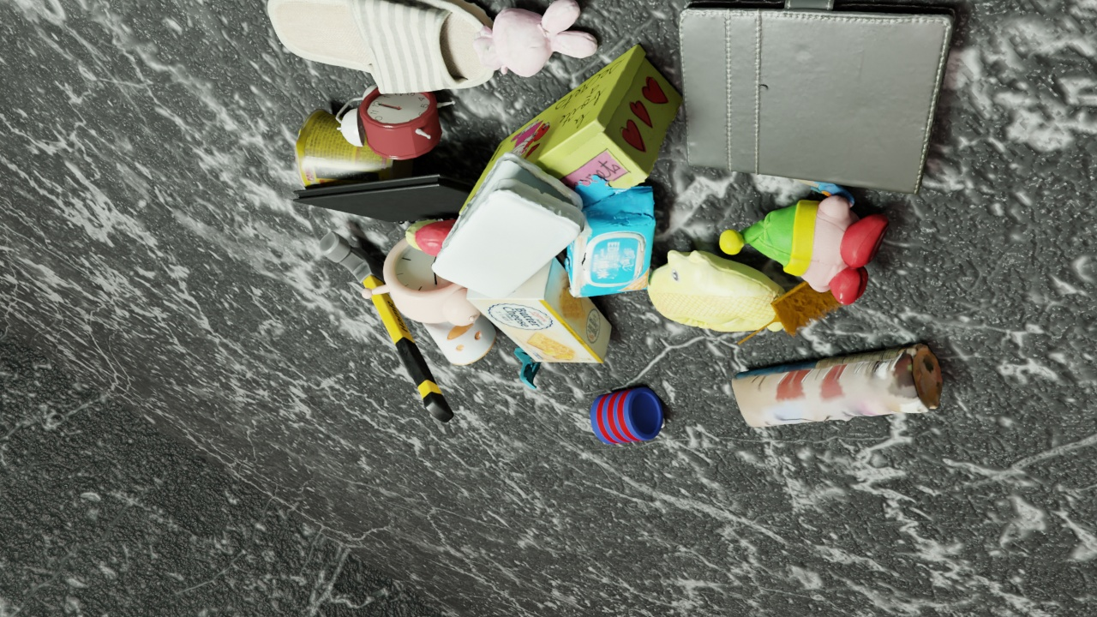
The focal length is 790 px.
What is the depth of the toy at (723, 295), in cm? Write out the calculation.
Edges: (647, 289), (776, 314)
True size ≈ 14.7 cm
Size in pixels = √((776 − 647)² + (314 − 289)²) = 131 px
Distance = focal length × true size ÷ size in pixels = 790 × 14.7 ÷ 131 = 88.6 cm
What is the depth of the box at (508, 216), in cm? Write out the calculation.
Edges: (552, 176), (470, 290)
True size ≈ 13.9 cm
Size in pixels = √((552 − 470)² + (290 − 176)²) = 140 px
Distance = focal length × true size ÷ size in pixels = 790 × 13.9 ÷ 140 = 78.4 cm
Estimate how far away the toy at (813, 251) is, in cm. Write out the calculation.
Edges: (722, 232), (863, 293)
True size ≈ 14.6 cm
Size in pixels = √((863 − 722)² + (293 − 232)²) = 154 px
Distance = focal length × true size ÷ size in pixels = 790 × 14.6 ÷ 154 = 74.9 cm
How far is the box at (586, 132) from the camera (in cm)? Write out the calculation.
Edges: (466, 201), (654, 66)
True size ≈ 22.7 cm
Size in pixels = √((654 − 466)² + (201 − 66)²) = 231 px
Distance = focal length × true size ÷ size in pixels = 790 × 22.7 ÷ 231 = 77.6 cm
